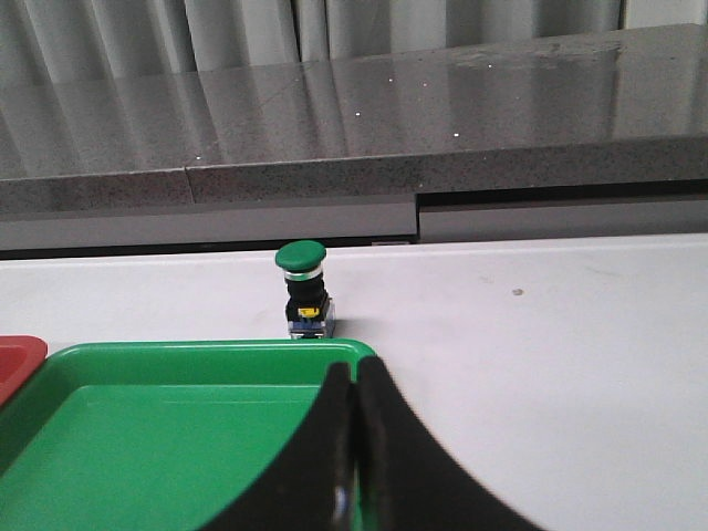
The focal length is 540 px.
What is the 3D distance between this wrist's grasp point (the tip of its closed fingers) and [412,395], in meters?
0.261

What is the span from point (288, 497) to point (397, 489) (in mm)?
14

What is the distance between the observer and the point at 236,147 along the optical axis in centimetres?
59.4

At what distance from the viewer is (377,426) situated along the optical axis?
0.085 meters

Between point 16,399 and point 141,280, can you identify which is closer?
point 16,399

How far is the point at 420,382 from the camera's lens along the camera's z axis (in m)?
0.377

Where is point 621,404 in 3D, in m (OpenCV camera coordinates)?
(0.168, 0.094, 0.340)

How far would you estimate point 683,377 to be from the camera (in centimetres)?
35.4

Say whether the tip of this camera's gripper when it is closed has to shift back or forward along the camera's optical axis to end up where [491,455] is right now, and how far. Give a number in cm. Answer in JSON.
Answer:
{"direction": "forward", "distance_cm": 19.9}

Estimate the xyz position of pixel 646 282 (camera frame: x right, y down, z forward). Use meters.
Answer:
(0.244, 0.025, 0.452)

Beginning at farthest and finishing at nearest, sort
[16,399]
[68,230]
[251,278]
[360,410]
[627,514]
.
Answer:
[68,230]
[251,278]
[16,399]
[627,514]
[360,410]

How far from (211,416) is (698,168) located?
1.460 ft

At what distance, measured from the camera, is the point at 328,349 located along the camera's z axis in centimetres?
38.1

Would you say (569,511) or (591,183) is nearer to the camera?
(569,511)

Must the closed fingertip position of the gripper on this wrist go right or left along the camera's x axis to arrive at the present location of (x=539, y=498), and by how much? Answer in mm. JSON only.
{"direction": "right", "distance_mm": 96}

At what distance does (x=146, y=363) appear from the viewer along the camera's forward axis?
0.404 meters

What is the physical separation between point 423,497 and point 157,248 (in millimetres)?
588

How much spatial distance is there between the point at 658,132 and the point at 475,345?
26.0cm

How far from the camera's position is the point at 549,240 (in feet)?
1.744

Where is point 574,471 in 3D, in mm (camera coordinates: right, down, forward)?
(123, 120, 301)

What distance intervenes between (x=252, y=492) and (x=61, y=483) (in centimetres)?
32.7

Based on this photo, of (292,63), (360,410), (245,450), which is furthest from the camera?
(292,63)

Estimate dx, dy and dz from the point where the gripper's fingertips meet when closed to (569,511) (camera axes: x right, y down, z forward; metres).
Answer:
(0.109, 0.100, 0.164)

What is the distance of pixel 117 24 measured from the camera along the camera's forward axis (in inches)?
46.84

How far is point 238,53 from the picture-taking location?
3.955ft

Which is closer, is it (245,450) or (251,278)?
(245,450)

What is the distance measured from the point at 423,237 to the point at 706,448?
31.2 centimetres
